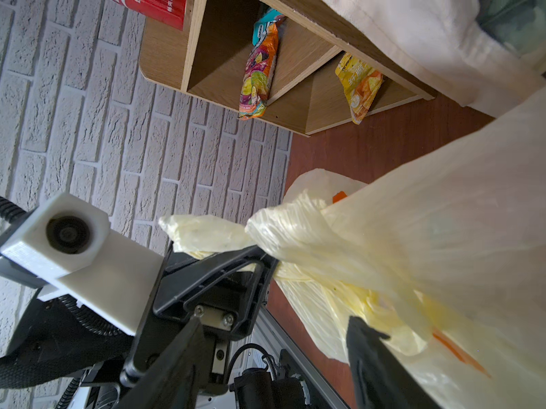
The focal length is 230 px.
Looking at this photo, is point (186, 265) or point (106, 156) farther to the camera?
point (106, 156)

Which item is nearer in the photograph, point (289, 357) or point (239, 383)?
point (239, 383)

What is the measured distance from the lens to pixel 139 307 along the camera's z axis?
0.146m

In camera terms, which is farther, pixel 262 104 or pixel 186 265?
pixel 262 104

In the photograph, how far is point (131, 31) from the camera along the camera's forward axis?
57.8cm

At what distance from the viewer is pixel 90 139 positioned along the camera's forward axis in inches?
21.71

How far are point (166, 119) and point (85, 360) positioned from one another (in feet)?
1.929

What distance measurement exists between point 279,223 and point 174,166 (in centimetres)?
61.2

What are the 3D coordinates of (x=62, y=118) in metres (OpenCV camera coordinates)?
(-0.482, -0.187, 0.527)

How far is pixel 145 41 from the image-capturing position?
431 mm

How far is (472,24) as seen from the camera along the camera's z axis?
104mm

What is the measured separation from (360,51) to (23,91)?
688 millimetres

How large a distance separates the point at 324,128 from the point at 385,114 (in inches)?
6.21

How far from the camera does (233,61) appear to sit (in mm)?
500

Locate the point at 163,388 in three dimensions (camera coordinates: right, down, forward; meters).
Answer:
(-0.030, 0.047, 0.064)

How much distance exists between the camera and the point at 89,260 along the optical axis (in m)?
0.129

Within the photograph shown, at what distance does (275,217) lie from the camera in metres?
0.099

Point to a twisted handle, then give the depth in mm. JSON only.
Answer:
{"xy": [209, 232], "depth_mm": 111}
